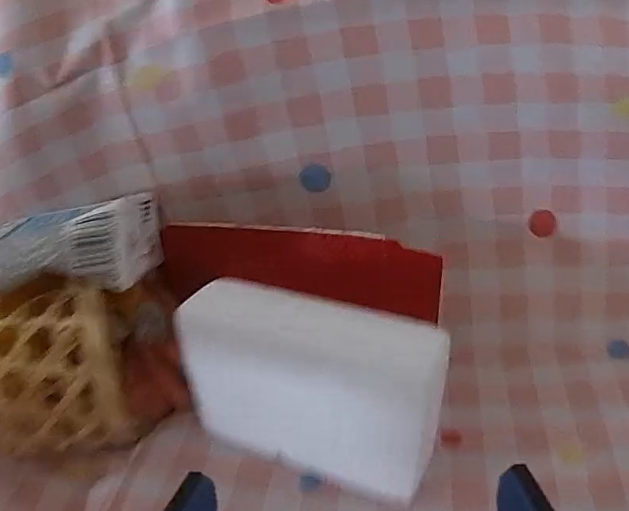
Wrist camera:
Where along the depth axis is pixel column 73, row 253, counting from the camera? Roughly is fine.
8 inches.
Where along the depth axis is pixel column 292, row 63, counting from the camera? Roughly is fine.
8 inches.
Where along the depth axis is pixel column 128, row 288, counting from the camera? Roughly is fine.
9 inches.
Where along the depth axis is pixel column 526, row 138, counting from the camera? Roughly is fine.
8 inches.
